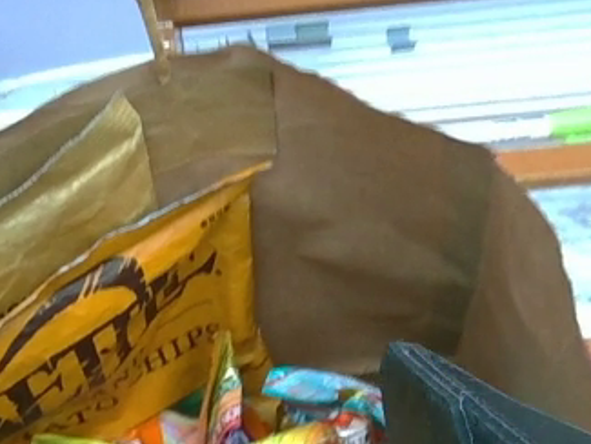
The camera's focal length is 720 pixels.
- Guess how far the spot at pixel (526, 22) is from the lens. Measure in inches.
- roughly 15.6 inches
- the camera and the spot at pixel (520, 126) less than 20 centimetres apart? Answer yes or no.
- no
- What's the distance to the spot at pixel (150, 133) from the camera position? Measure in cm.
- roughly 26.7 centimetres
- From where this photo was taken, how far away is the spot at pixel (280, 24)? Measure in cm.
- roughly 39.1 centimetres
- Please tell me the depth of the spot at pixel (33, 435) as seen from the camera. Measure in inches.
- roughly 11.9 inches
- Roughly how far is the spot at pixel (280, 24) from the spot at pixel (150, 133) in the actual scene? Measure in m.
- roughly 0.151 metres
